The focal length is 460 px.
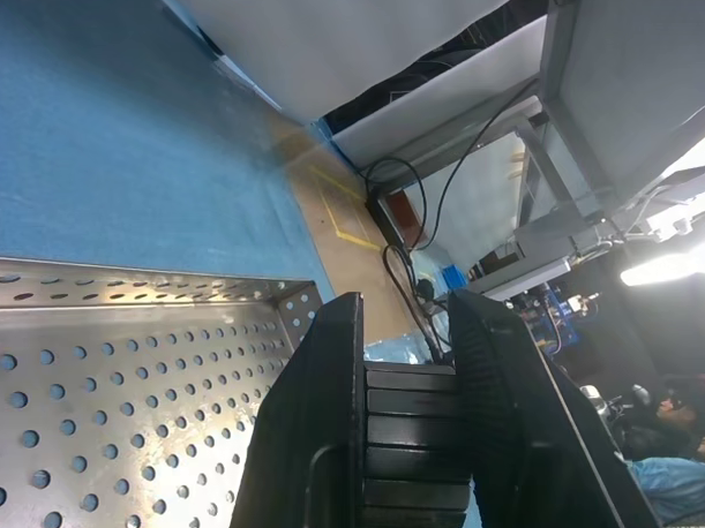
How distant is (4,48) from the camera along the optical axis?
0.763 ft

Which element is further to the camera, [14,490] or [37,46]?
[37,46]

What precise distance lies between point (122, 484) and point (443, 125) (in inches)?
35.33

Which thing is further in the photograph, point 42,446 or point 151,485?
point 151,485

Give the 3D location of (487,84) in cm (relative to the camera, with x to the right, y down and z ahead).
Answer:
(26.1, -34.8, 87.1)

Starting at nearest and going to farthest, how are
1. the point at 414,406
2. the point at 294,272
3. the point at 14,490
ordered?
the point at 414,406
the point at 14,490
the point at 294,272

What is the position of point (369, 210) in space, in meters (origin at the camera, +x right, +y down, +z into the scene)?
(0.034, -0.107, 0.903)

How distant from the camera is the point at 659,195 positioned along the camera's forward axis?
79.5 centimetres

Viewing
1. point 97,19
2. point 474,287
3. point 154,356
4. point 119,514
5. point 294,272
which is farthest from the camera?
point 474,287

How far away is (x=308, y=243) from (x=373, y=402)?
0.43 m

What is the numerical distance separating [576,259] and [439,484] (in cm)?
91.4

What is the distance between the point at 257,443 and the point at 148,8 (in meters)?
0.47

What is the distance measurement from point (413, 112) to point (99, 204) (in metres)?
0.72

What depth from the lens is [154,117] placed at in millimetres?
337

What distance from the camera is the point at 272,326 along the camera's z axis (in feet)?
1.14

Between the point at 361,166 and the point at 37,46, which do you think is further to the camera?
the point at 361,166

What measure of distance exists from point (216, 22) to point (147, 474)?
46.1 cm

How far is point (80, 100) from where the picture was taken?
0.27 metres

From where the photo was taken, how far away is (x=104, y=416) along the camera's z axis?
0.19m

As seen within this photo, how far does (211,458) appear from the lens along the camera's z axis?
0.754ft

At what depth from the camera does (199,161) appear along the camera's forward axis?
36.7 cm

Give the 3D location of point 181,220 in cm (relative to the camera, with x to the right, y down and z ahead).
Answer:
(-11.6, -3.0, 30.8)

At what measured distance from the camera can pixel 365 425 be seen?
0.264 feet
